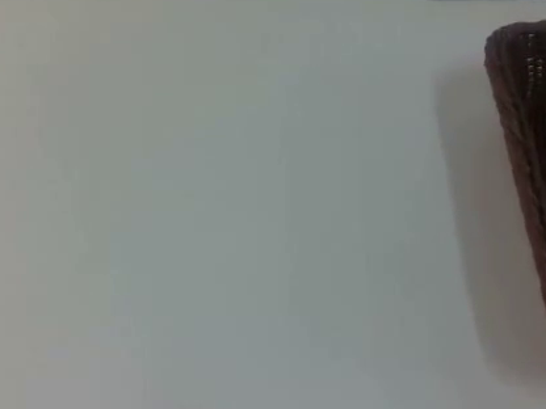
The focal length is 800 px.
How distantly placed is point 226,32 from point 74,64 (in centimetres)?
13.6

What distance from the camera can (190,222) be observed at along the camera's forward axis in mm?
563

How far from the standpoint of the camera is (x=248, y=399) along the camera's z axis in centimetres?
47.2

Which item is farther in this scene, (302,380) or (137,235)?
(137,235)

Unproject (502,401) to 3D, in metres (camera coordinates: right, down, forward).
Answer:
(0.136, 0.117, 0.481)

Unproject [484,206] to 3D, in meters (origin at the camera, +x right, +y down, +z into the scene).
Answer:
(0.152, 0.002, 0.586)

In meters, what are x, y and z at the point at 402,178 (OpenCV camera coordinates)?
(0.095, -0.019, 0.602)

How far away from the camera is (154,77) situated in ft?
2.19

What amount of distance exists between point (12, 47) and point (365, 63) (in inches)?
11.79

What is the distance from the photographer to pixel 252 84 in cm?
66.9

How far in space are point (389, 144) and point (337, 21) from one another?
0.531 feet

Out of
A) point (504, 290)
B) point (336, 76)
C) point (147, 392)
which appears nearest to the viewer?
point (147, 392)

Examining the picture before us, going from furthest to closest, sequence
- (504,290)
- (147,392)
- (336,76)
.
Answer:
1. (336,76)
2. (504,290)
3. (147,392)

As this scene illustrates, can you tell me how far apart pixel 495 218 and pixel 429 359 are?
0.437 feet

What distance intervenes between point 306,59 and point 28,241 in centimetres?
28.7

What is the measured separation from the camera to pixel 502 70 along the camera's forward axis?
587 millimetres

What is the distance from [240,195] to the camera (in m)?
0.58

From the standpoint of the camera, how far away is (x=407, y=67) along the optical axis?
692 mm

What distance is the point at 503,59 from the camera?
0.59 m

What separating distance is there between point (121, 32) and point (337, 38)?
0.19 m

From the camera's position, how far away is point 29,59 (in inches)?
26.71
